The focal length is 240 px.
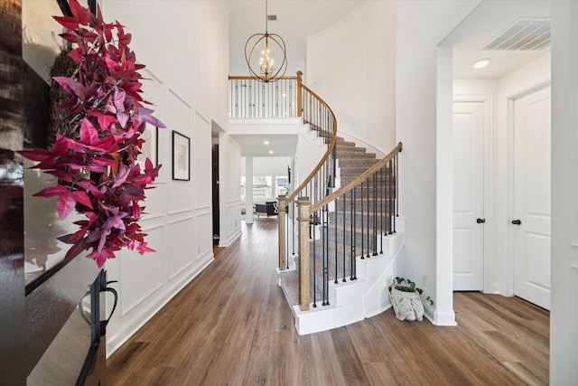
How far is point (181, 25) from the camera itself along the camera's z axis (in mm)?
3092

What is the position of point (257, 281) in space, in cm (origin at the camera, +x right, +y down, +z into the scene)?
(-44, 124, 334)

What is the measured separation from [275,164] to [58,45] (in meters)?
13.6

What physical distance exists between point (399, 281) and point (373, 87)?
4252 mm

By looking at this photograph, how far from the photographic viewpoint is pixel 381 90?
4852mm

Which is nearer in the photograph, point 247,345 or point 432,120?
point 247,345

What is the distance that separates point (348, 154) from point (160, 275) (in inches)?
152

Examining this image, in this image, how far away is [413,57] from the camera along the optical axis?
262 cm

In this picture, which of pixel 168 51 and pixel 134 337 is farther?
pixel 168 51

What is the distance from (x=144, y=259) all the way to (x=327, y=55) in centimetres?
656

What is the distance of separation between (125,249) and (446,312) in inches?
116

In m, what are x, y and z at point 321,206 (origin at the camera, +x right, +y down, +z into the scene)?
(0.30, 0.13, 2.23)

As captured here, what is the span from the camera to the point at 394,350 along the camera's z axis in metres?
1.88

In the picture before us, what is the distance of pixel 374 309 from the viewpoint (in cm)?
242

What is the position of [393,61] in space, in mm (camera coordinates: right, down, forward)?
(1928, -2437, 4383)

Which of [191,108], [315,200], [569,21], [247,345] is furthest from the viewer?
[315,200]

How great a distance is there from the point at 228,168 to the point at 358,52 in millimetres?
4178

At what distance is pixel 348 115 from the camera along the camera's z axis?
595cm

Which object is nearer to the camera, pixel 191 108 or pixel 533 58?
pixel 533 58

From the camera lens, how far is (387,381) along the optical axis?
1.58 metres

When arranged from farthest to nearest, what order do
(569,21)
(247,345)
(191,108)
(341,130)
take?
1. (341,130)
2. (191,108)
3. (247,345)
4. (569,21)

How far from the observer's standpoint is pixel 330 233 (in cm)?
338

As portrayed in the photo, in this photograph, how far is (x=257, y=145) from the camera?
749cm
